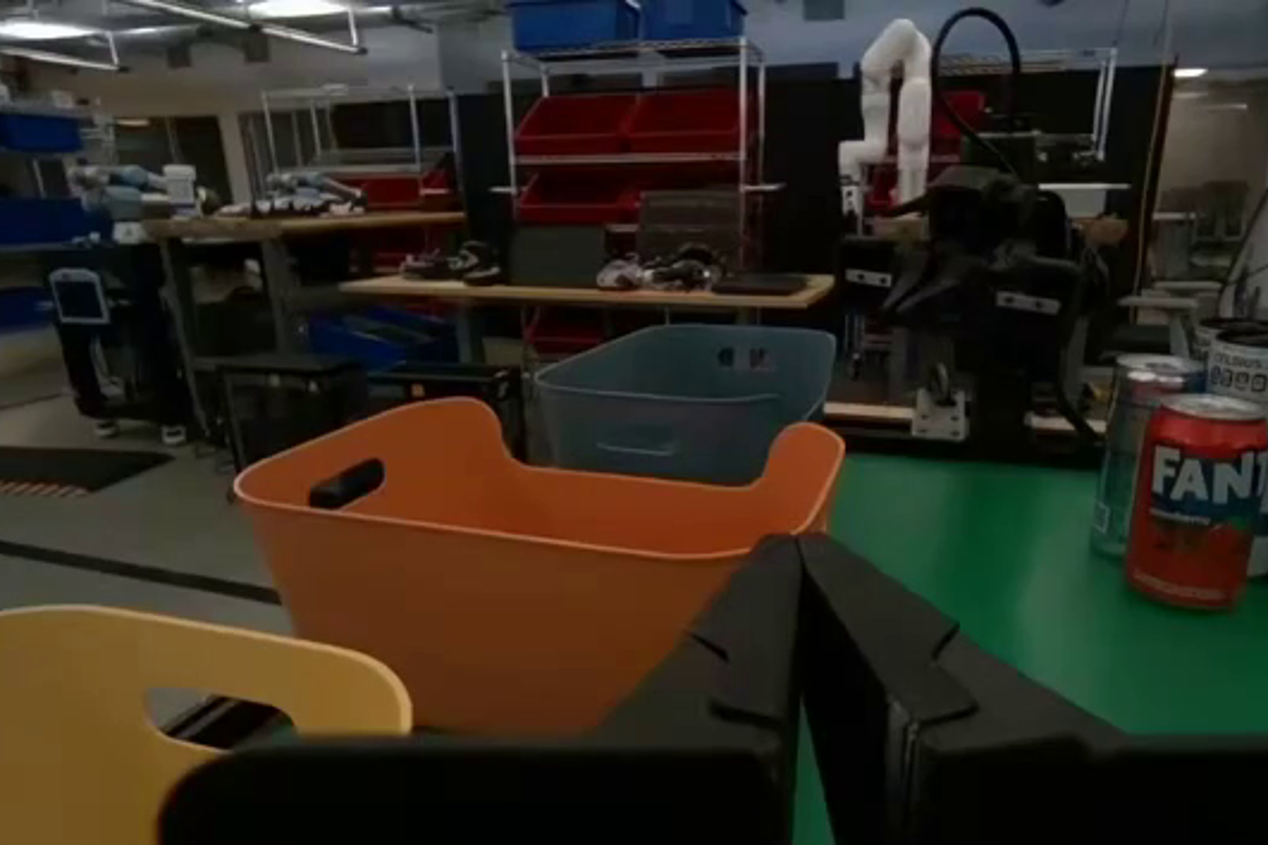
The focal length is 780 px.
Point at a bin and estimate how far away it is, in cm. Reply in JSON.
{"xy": [516, 576], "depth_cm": 31.8}
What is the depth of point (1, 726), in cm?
23.8
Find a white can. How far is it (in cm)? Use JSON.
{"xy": [1266, 366], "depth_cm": 45.4}
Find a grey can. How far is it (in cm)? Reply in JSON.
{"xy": [1154, 378], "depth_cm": 49.6}
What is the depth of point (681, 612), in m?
0.311
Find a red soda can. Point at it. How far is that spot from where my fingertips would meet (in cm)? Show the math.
Where the fingertips would meet: at (788, 572), depth ≈ 11.0 cm
Red soda can: at (1207, 445), depth ≈ 43.9 cm
Forward = object depth − fingertip depth = 43.9 − 11.0 = 32.9 cm
Right of the fingertips ≈ 27.0 cm
Down from the fingertips ≈ -1.4 cm
Total distance = √(forward² + right² + down²) = √(32.9² + 27.0² + (-1.4)²) = 42.6 cm
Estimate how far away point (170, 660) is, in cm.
23.0
